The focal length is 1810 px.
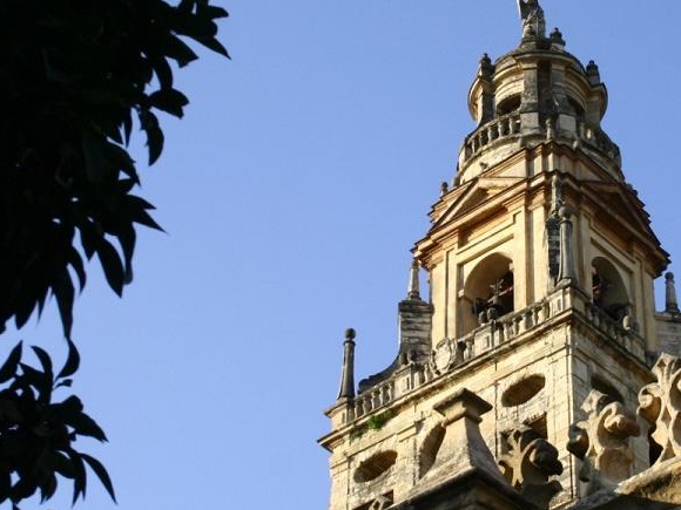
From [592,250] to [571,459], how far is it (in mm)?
8946

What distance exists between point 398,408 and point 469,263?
3.71 metres

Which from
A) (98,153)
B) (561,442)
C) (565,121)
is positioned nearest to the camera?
(98,153)

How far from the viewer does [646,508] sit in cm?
832

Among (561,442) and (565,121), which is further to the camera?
(565,121)

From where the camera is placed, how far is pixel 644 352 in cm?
3991

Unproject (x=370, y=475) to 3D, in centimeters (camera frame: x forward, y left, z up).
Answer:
(4005, -66, -486)

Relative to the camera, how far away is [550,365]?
1472 inches

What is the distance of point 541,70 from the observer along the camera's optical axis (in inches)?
1770

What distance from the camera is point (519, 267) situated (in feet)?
130

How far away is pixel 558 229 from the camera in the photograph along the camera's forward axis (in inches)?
1545

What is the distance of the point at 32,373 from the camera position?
633 centimetres

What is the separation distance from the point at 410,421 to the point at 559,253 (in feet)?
16.0

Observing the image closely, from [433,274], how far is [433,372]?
2.81 m

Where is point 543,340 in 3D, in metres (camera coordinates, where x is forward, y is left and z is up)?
(37.82, -4.24, -1.80)

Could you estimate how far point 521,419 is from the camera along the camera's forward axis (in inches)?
1461

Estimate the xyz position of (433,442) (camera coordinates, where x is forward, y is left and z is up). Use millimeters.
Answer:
(9218, -475, -955)

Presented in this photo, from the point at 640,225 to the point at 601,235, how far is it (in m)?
1.41

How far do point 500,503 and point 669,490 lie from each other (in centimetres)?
78

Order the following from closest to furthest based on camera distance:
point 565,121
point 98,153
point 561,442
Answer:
point 98,153 < point 561,442 < point 565,121

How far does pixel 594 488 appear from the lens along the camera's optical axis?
866 centimetres

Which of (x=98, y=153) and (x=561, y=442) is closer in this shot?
(x=98, y=153)

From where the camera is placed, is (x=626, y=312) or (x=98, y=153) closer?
(x=98, y=153)
